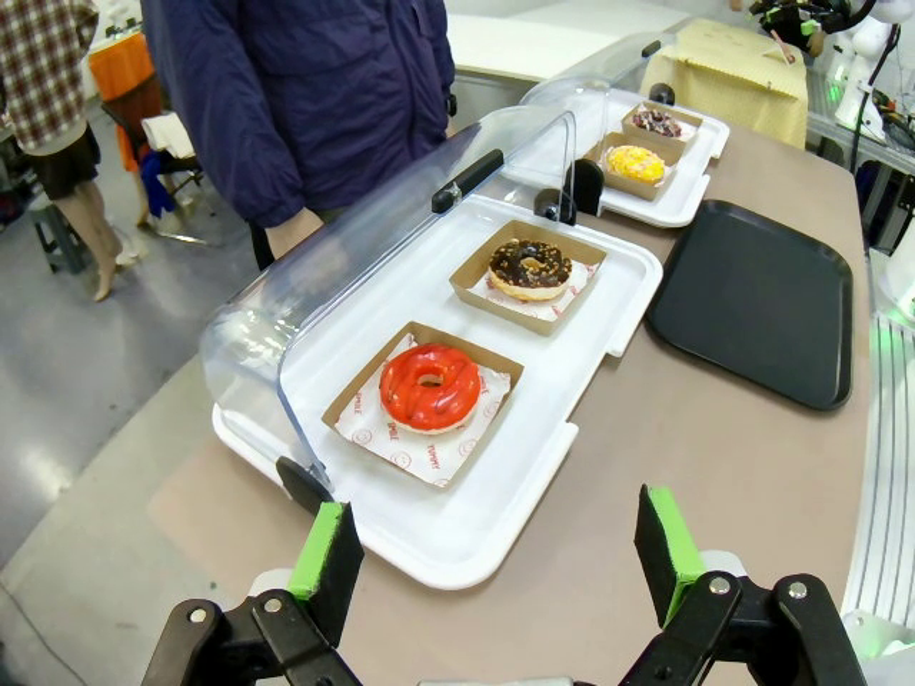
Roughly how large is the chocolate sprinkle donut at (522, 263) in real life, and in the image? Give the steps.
Physical size ~ 9.2 cm
Edge pixels: (491, 260), (571, 268)
Apparent size = sqrt((571 - 491)**2 + (268 - 260)**2) = 80 px
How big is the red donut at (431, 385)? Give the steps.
Physical size ~ 8.8 cm
Edge pixels: (381, 388), (479, 388)
Apparent size = 479 - 381 = 98 px
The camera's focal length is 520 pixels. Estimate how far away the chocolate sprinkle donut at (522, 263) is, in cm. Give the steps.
Distance = focal length * physical size / apparent size = 520 * 9.2 / 80 = 59.8 cm
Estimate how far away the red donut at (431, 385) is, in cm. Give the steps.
Distance = focal length * physical size / apparent size = 520 * 8.8 / 98 = 46.7 cm
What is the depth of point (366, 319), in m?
0.565
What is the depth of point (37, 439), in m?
1.515
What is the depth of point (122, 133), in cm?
211.4
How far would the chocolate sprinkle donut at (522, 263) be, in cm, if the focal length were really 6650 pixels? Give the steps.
Distance = focal length * physical size / apparent size = 6650 * 9.2 / 80 = 764.7 cm
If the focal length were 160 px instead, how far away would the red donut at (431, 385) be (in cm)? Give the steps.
Distance = focal length * physical size / apparent size = 160 * 8.8 / 98 = 14.4 cm
